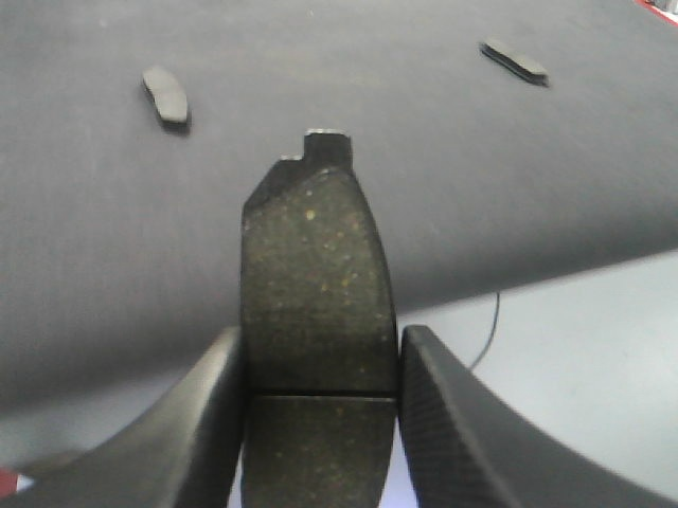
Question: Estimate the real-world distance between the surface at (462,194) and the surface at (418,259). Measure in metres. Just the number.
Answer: 0.097

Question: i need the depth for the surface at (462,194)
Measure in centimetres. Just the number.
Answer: 51.5

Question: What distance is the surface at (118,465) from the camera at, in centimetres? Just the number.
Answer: 6.7

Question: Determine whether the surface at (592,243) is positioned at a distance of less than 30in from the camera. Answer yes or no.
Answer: Yes

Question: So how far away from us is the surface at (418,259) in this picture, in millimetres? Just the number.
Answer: 462

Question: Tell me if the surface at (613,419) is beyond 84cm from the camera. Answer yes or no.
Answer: Yes

